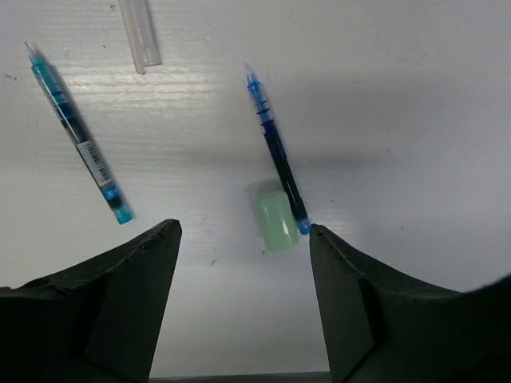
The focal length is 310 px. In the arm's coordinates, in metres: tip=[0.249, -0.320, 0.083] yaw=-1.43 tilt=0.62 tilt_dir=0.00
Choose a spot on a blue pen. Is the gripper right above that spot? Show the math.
Blue pen: at (275, 152)
Where the gripper would land: (237, 190)
Offset right in the picture: about 0.025 m
Offset up in the picture: about 0.028 m
Picture right, in the arm's axes = (cos(yaw), sin(yaw)) = (cos(-1.43), sin(-1.43)) = (0.140, -0.990)
Picture up, in the arm's axes = (-sin(yaw), cos(yaw)) = (0.990, 0.140)
Move = offset right * picture right + offset up * picture up = 0.025 * (0.140, -0.990) + 0.028 * (0.990, 0.140) = (0.031, -0.021) m
New position = tip + move = (0.249, -0.320) + (0.031, -0.021) = (0.280, -0.341) m
Length of the move = sqrt(0.031^2 + (-0.021)^2) = 0.037 m
Lined up (within 0.02 m)? 0.037 >= 0.02, so no
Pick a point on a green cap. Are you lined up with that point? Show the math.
Green cap: at (277, 222)
Where the gripper would land: (237, 190)
Offset right in the picture: about 0.027 m
Offset up in the picture: about -0.019 m
Picture right, in the arm's axes = (cos(yaw), sin(yaw)) = (cos(-1.43), sin(-1.43)) = (0.140, -0.990)
Picture up, in the arm's axes = (-sin(yaw), cos(yaw)) = (0.990, 0.140)
Move = offset right * picture right + offset up * picture up = 0.027 * (0.140, -0.990) + (-0.019) * (0.990, 0.140) = (-0.015, -0.029) m
New position = tip + move = (0.249, -0.320) + (-0.015, -0.029) = (0.234, -0.349) m
Length of the move = sqrt((-0.015)^2 + (-0.029)^2) = 0.033 m
Lined up (within 0.02 m)? 0.033 >= 0.02, so no
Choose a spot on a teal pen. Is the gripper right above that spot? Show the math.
Teal pen: at (76, 132)
Where the gripper would land: (237, 190)
Offset right in the picture: about -0.102 m
Offset up in the picture: about 0.041 m
Picture right, in the arm's axes = (cos(yaw), sin(yaw)) = (cos(-1.43), sin(-1.43)) = (0.140, -0.990)
Picture up, in the arm's axes = (-sin(yaw), cos(yaw)) = (0.990, 0.140)
Move = offset right * picture right + offset up * picture up = -0.102 * (0.140, -0.990) + 0.041 * (0.990, 0.140) = (0.026, 0.107) m
New position = tip + move = (0.249, -0.320) + (0.026, 0.107) = (0.275, -0.213) m
Length of the move = sqrt(0.026^2 + 0.107^2) = 0.110 m
Lined up (within 0.02 m)? 0.110 >= 0.02, so no
